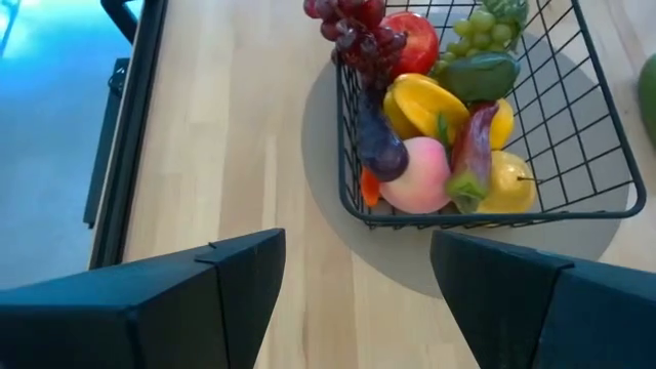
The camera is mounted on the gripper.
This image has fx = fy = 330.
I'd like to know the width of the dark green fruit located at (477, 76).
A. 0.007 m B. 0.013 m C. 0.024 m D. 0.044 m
D
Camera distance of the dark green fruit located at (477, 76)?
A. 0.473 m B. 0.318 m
B
